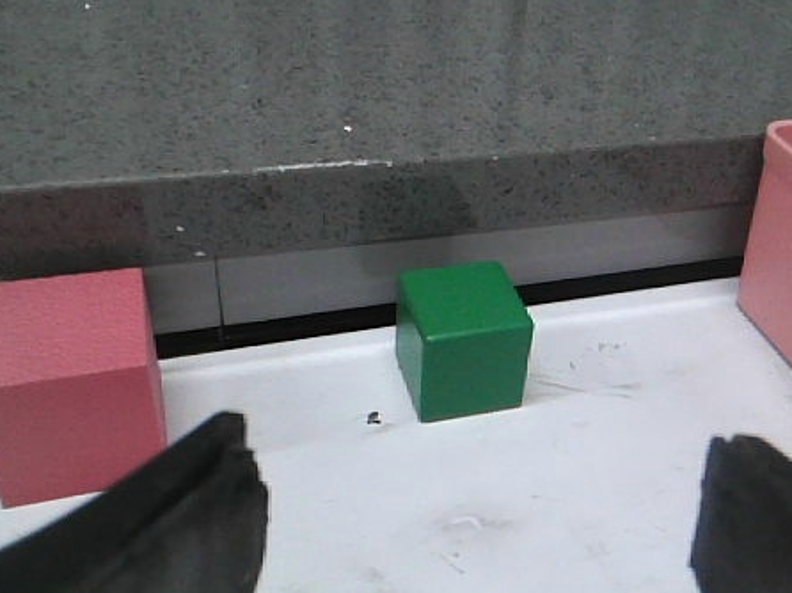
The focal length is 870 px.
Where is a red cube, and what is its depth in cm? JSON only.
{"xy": [59, 377], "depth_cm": 30.1}
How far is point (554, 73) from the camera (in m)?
0.474
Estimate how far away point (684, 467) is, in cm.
37.5
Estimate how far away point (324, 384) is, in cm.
39.5
